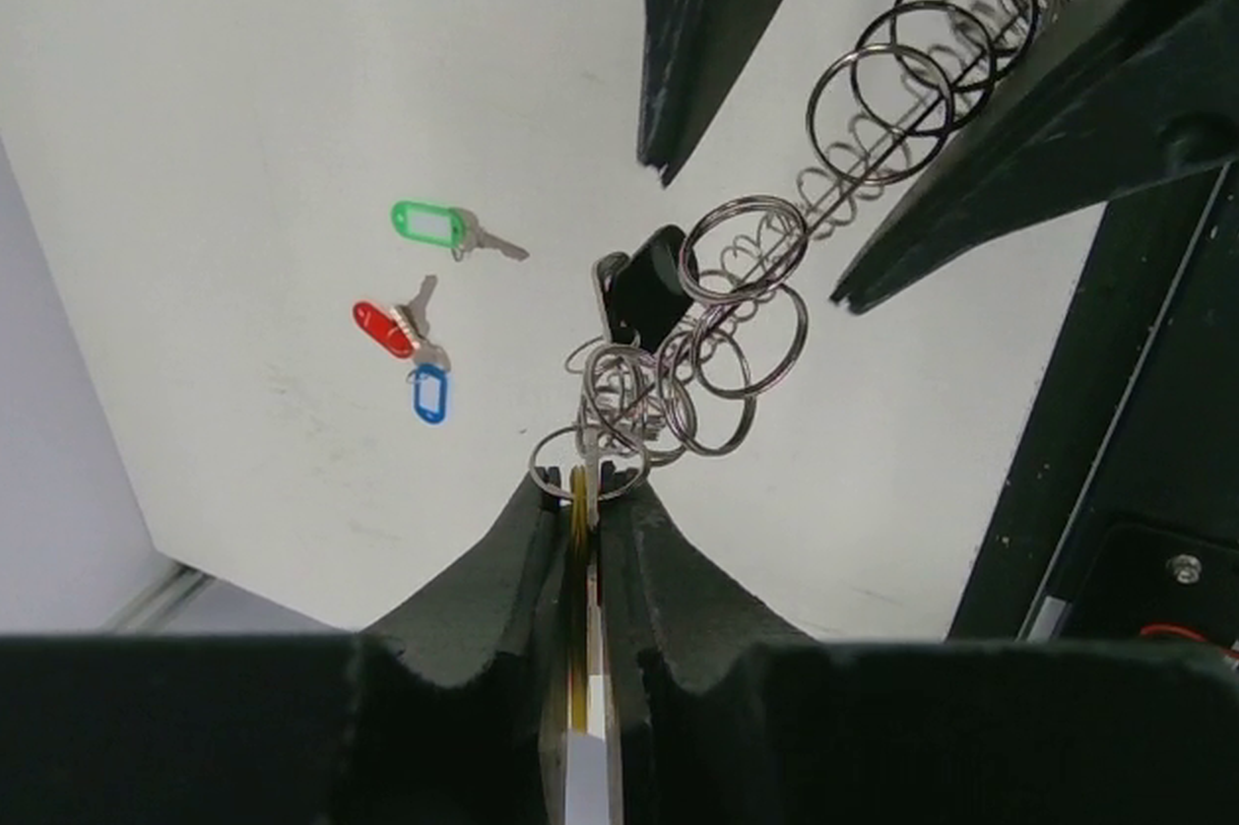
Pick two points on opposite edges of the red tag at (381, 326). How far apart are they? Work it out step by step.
Real size ~ 4.7 cm
Endpoints: (357, 302), (409, 355)
Apparent size = sqrt((409 - 357)**2 + (355 - 302)**2) = 74 px
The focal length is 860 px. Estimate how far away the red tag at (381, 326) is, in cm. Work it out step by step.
Depth = focal length * real size / apparent size = 860 * 4.7 / 74 = 54.6 cm
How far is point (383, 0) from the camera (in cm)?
42.4
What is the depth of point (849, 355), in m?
0.418
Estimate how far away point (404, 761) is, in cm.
3.2
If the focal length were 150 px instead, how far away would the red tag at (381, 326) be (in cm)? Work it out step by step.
Depth = focal length * real size / apparent size = 150 * 4.7 / 74 = 9.5 cm
